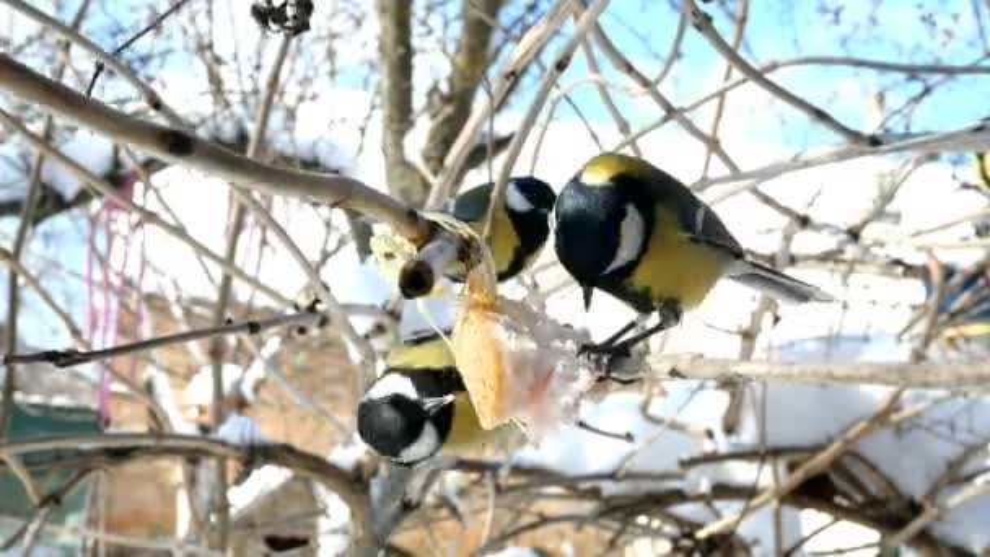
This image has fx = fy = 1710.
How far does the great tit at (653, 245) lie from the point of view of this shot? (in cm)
62.6cm
